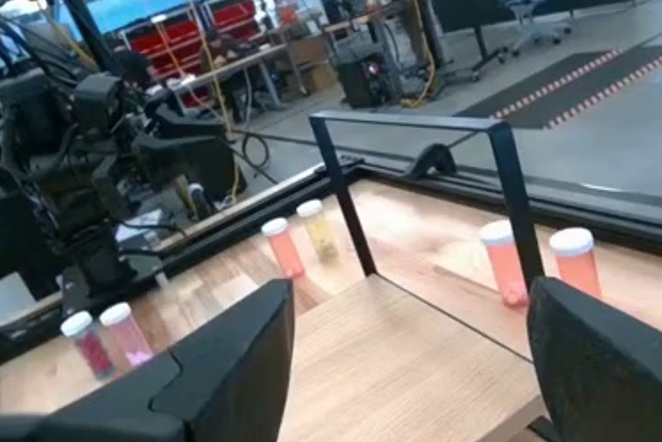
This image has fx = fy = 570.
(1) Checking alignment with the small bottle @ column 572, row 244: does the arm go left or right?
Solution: right
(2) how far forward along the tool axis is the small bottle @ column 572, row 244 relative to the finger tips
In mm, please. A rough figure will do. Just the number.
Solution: 214
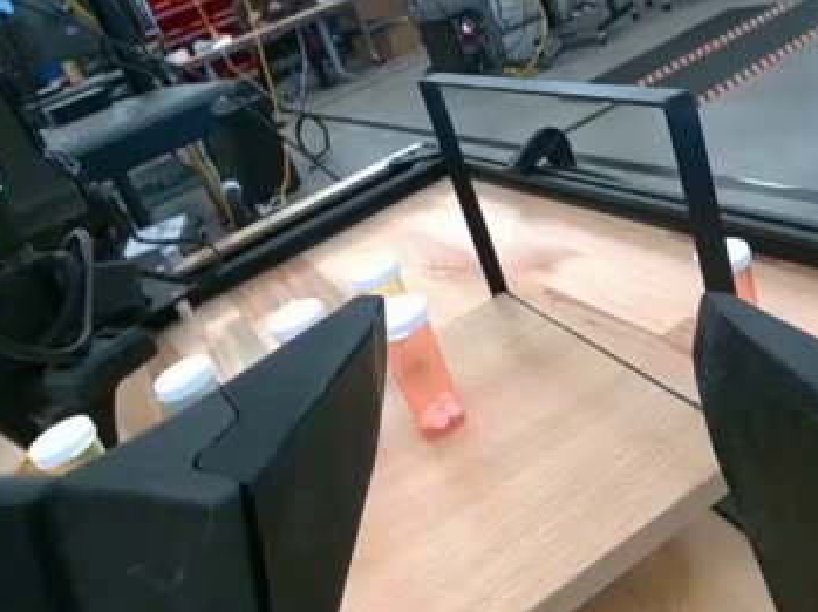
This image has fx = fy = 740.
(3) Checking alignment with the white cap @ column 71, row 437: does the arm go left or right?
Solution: left
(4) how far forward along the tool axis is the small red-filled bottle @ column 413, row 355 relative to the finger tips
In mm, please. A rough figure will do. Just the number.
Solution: 202
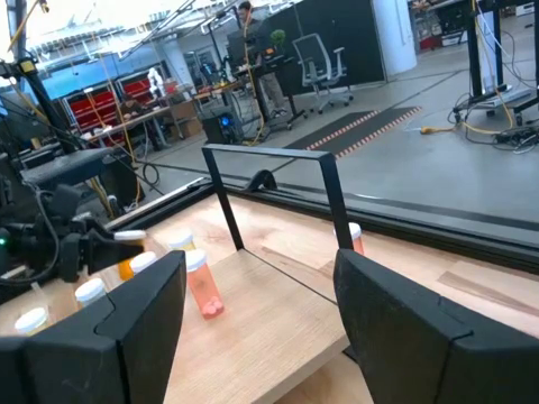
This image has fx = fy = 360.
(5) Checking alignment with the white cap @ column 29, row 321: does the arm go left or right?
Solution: left
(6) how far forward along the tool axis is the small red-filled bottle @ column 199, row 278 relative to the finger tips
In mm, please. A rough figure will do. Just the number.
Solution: 201
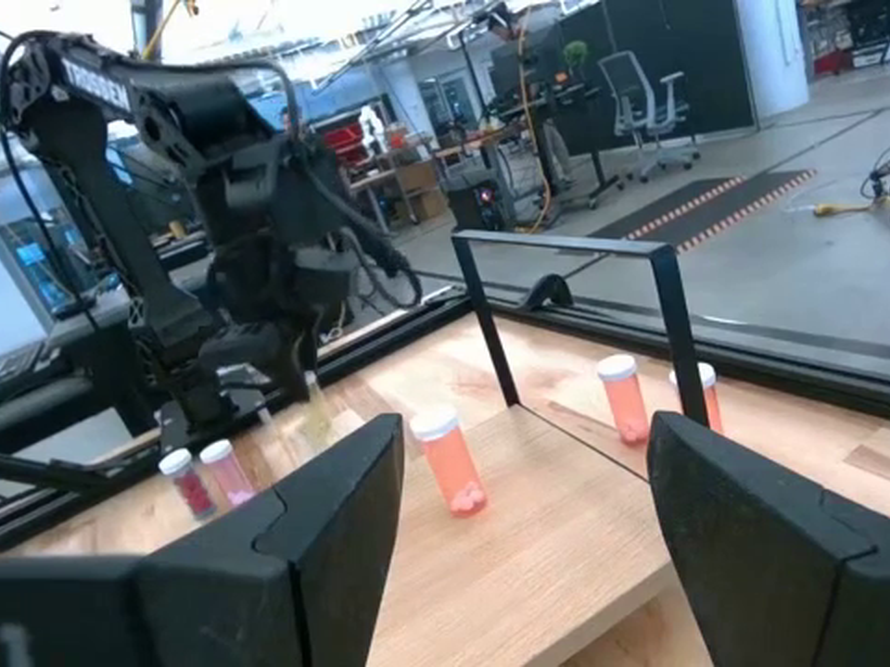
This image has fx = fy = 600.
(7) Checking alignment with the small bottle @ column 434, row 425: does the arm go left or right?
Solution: left
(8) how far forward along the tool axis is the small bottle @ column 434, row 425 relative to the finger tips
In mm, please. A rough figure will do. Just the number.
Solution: 215
